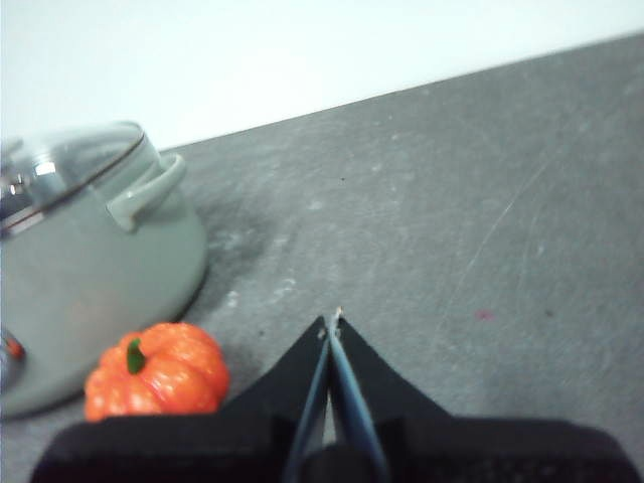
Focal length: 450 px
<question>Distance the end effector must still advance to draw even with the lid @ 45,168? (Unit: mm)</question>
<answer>Projected onto the approach axis, the distance from the fingertips to the lid @ 45,168 comes to 325 mm.</answer>
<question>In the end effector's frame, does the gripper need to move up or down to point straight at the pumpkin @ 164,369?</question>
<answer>In the gripper frame, the vertical direction toward the pumpkin @ 164,369 is down.</answer>
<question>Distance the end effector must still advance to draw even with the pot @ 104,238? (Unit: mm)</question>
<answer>Projected onto the approach axis, the distance from the fingertips to the pot @ 104,238 comes to 172 mm.</answer>
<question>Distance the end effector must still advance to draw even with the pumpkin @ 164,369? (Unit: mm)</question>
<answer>Projected onto the approach axis, the distance from the fingertips to the pumpkin @ 164,369 comes to 100 mm.</answer>
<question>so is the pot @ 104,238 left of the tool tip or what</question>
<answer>yes</answer>
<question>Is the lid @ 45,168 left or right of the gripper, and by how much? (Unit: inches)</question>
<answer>In the left-right direction, the lid @ 45,168 is displaced from the claw by 10.9 in left.</answer>
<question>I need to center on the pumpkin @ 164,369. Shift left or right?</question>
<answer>To line up with the pumpkin @ 164,369, the gripper must shift left.</answer>
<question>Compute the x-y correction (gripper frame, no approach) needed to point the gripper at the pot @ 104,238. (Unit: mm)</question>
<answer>The in-plane displacement from the gripper axis to the pot @ 104,238 amounts to 152 mm left and 38 mm down.</answer>
